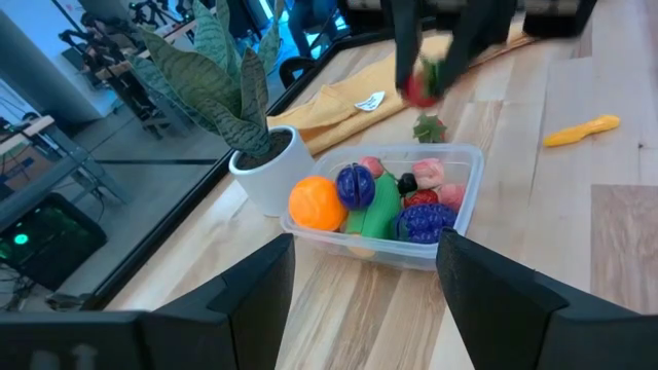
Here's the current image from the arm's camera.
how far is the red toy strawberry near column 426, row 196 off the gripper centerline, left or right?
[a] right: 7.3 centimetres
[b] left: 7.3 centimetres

[a] right: 7.3 centimetres

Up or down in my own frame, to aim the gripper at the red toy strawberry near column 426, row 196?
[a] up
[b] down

[b] down

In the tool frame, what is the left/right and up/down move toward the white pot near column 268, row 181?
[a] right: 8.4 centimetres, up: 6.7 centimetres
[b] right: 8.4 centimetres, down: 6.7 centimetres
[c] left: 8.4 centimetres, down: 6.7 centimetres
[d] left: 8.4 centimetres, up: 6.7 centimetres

[c] left: 8.4 centimetres, down: 6.7 centimetres

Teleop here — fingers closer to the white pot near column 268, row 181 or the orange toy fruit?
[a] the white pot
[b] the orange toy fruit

[b] the orange toy fruit

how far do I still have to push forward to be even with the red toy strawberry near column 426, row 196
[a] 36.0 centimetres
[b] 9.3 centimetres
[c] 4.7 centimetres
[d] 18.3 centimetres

[d] 18.3 centimetres

